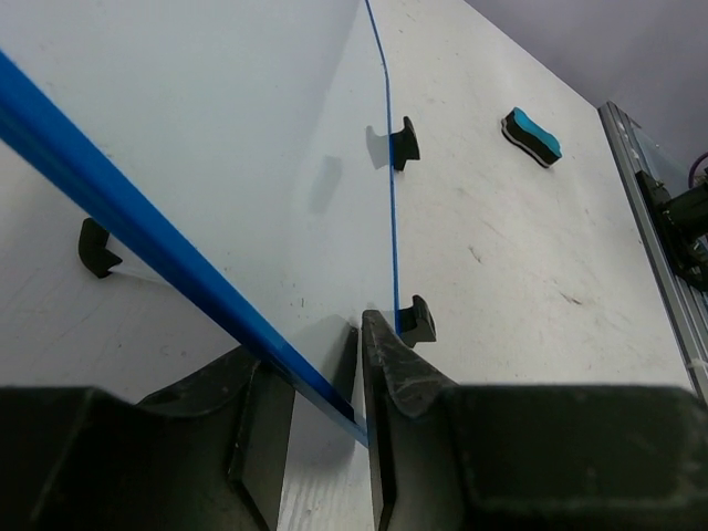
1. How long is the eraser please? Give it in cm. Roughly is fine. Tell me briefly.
7 centimetres, roughly.
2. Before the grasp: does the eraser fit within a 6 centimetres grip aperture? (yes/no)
Yes.
